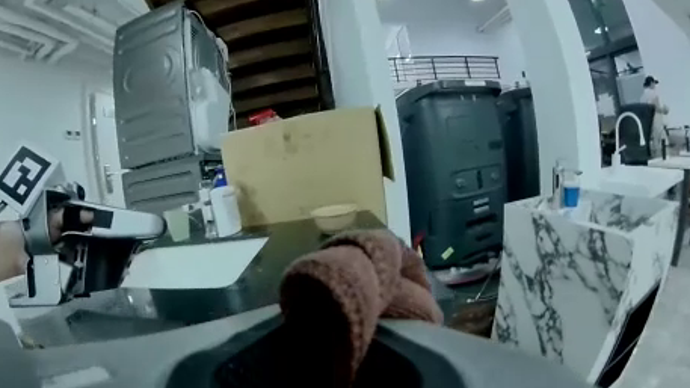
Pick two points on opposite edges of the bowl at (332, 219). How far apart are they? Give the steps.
Actual span ≈ 9.4 cm
Edge pixels: (313, 218), (354, 218)
Span in the image = 354 - 313 = 41 px
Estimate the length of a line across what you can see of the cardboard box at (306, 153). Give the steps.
Actual span ≈ 31.3 cm
Edge pixels: (305, 115), (310, 211)
Span in the image = √((310 - 305)² + (211 - 115)²) = 96 px
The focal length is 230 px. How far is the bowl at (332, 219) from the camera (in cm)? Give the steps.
Distance = focal length · actual span / span in the image = 230 · 9.4 / 41 = 52.7 cm
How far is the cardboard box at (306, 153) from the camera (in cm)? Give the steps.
Distance = focal length · actual span / span in the image = 230 · 31.3 / 96 = 75.0 cm
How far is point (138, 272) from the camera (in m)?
0.431
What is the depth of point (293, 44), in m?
1.914
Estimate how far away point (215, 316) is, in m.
0.256
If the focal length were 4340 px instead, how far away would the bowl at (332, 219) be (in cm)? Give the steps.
Distance = focal length · actual span / span in the image = 4340 · 9.4 / 41 = 995.0 cm
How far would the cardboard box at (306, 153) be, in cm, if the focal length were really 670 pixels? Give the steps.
Distance = focal length · actual span / span in the image = 670 · 31.3 / 96 = 218.4 cm
